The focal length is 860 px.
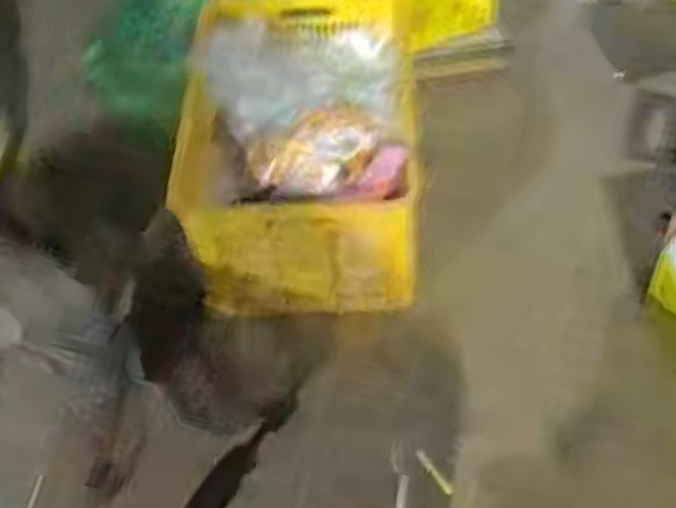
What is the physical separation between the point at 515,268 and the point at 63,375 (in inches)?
32.22

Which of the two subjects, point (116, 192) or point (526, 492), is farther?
point (116, 192)

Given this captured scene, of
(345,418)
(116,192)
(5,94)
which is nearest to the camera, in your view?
(345,418)

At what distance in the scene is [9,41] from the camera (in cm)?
214.6

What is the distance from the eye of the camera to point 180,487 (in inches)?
57.80

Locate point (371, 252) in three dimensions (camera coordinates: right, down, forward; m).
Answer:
(0.063, -0.004, 1.586)

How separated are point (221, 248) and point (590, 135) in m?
0.857

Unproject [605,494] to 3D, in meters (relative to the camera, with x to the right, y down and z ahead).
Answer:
(0.464, 0.417, 1.464)

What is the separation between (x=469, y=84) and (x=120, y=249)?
84.8 centimetres

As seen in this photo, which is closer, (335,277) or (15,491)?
(15,491)

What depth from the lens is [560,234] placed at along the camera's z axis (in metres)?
1.589

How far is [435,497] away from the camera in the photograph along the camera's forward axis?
1403 mm

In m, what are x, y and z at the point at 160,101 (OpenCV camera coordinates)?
(-0.365, -0.315, 1.814)

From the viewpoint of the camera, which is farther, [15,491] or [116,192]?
[116,192]

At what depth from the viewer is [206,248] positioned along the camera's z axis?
5.181 feet

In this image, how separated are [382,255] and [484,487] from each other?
1.469 ft

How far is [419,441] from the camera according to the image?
1540 millimetres

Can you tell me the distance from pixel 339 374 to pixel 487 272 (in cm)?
34.3

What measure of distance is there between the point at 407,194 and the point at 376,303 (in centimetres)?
22.1

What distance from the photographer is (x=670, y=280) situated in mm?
1515

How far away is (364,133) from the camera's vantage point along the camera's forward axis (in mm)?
1559

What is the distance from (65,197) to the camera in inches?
71.10

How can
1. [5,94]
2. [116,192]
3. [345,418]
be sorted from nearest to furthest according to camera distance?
[345,418], [116,192], [5,94]
